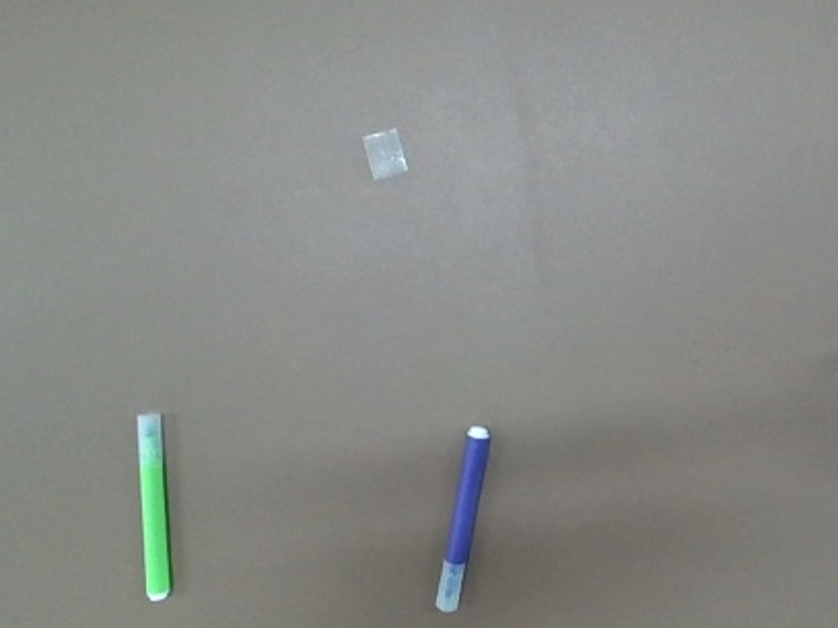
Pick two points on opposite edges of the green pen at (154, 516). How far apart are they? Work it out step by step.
Real size ≈ 13.0 cm
Endpoints: (148, 415), (159, 600)
Apparent size = sqrt((159 - 148)^2 + (600 - 415)^2) = 185 px
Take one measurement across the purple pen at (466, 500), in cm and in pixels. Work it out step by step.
Real size ≈ 13.3 cm
Endpoints: (445, 612), (481, 426)
Apparent size = sqrt((481 - 445)^2 + (612 - 426)^2) = 189 px
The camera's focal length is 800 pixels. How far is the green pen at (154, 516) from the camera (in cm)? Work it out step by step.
Depth = focal length * real size / apparent size = 800 * 13.0 / 185 = 56.2 cm
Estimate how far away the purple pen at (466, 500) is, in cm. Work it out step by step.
Depth = focal length * real size / apparent size = 800 * 13.3 / 189 = 56.3 cm
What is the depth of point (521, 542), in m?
0.552
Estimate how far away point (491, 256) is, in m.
0.528
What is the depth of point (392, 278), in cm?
53.0
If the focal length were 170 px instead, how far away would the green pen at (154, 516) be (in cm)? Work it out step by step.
Depth = focal length * real size / apparent size = 170 * 13.0 / 185 = 11.9 cm
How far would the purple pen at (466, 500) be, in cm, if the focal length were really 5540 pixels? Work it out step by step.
Depth = focal length * real size / apparent size = 5540 * 13.3 / 189 = 389.9 cm
